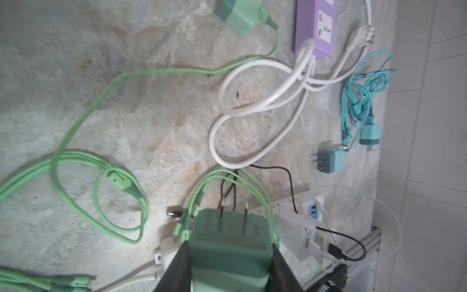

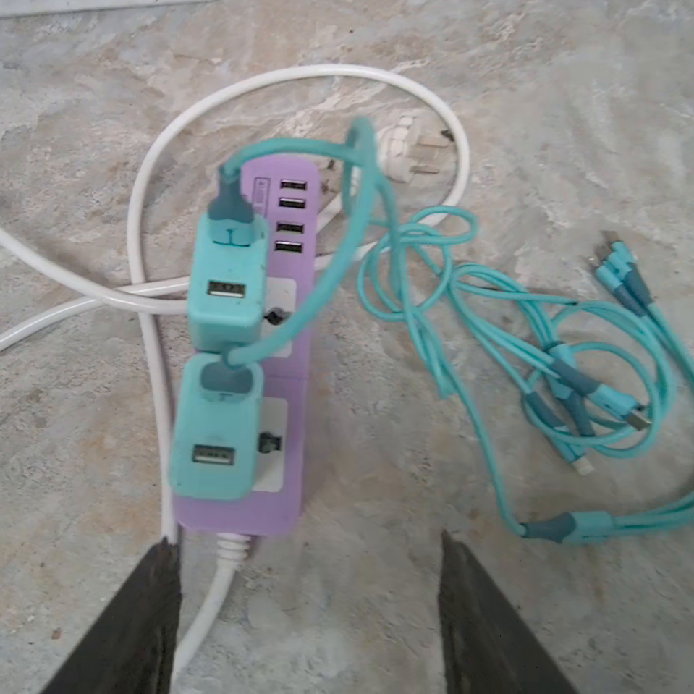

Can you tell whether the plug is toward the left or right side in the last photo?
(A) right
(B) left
(B) left
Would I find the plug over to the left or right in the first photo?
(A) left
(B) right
(B) right
